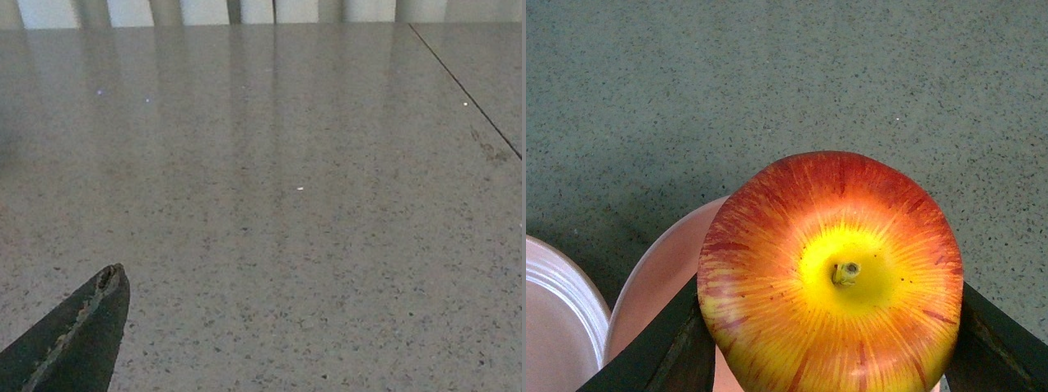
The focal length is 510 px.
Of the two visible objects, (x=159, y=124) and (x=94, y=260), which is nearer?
(x=94, y=260)

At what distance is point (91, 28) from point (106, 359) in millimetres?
687

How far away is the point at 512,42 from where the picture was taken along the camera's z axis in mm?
610

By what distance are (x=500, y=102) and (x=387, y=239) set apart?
0.810ft

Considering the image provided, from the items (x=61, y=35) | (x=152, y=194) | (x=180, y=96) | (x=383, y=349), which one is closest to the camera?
(x=383, y=349)

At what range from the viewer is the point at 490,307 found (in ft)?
0.830

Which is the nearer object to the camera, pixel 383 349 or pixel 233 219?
pixel 383 349

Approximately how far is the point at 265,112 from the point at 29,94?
0.241 meters

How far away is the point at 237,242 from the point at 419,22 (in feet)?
1.760

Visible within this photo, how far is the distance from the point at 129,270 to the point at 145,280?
0.044ft

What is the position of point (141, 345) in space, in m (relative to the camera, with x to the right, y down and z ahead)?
(-0.055, 0.069, 0.242)

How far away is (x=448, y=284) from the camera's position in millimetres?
267

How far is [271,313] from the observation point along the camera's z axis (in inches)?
10.05

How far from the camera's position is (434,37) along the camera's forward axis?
63.0cm

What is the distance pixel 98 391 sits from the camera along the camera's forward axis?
0.291ft

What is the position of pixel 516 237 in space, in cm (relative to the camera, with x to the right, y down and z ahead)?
(15.2, 2.5, 29.7)

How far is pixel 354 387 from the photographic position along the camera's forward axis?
0.220 meters

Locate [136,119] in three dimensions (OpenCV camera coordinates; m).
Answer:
(-0.109, -0.068, 0.448)

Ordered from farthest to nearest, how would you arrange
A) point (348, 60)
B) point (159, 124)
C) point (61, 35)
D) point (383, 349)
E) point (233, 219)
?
point (61, 35) → point (348, 60) → point (159, 124) → point (233, 219) → point (383, 349)

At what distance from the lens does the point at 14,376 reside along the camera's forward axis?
0.072 metres

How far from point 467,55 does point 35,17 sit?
575mm

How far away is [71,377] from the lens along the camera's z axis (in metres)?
0.080
